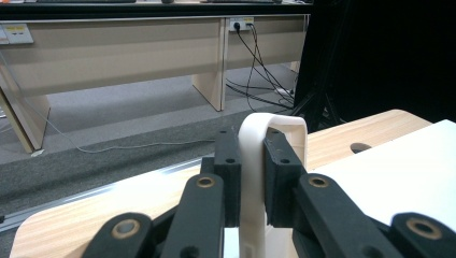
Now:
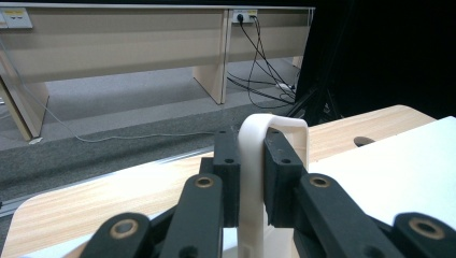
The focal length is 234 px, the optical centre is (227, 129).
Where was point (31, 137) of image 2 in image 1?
[33, 149]
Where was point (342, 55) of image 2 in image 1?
[339, 59]
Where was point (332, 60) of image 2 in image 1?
[329, 65]
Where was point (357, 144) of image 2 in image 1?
[354, 151]
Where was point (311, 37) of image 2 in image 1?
[307, 42]
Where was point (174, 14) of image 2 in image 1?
[172, 24]
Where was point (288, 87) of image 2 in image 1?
[287, 92]
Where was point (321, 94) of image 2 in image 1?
[319, 98]
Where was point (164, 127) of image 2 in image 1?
[164, 135]
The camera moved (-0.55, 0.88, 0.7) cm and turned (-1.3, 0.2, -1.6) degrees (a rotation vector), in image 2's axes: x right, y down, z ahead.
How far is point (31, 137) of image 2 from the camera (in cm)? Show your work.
Match in image 1: (33, 149)
Lens distortion: small
With the camera's turn undone = (33, 149) rotated by (1.3, -0.2, 1.6) degrees = (31, 138)
Disparity in y = 138 − 137 = 1 px, too small to triangulate
Estimated depth ≈ 136.7 cm
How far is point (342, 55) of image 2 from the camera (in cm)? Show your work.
Match in image 1: (339, 59)
Lens distortion: small
With the camera's turn undone = (339, 59) rotated by (1.3, -0.2, 1.6) degrees = (341, 56)
Disparity in x = 341 − 342 = -1 px, too small to triangulate
Estimated depth ≈ 129.7 cm
